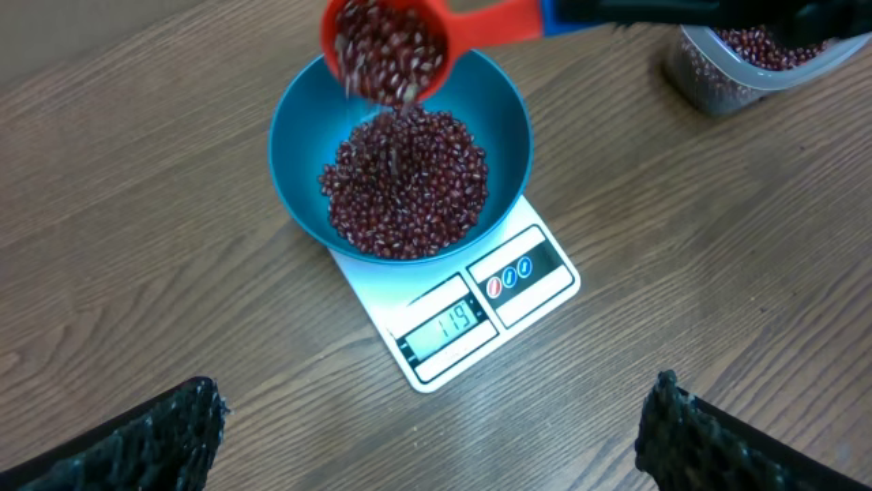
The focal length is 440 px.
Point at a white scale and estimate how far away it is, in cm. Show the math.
Position in the image: (450, 306)
Edges: (375, 326), (541, 221)
Span in the image = sqrt((541 - 375)^2 + (326 - 221)^2) = 196 px
Real span: about 15.1 cm
Depth = focal length * real span / span in the image = 440 * 15.1 / 196 = 33.9 cm
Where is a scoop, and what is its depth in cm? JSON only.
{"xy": [515, 21], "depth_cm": 19.7}
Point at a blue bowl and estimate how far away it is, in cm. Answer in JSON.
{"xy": [316, 117], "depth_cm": 32.0}
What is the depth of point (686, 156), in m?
0.40
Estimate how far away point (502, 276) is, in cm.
33.9
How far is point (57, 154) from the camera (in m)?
0.39
